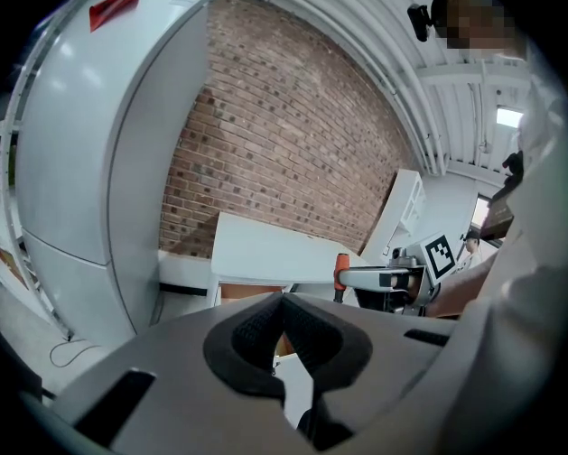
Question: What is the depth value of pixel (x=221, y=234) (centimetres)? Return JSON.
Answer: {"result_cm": 59.1}

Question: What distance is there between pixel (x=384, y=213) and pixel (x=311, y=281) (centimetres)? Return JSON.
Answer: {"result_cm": 160.4}

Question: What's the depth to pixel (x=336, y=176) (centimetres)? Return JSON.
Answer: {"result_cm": 114.8}

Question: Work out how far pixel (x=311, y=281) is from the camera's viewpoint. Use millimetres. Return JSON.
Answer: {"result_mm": 541}

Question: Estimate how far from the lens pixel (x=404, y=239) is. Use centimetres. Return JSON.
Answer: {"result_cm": 180.3}

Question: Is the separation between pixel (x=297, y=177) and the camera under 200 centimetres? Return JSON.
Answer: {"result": true}

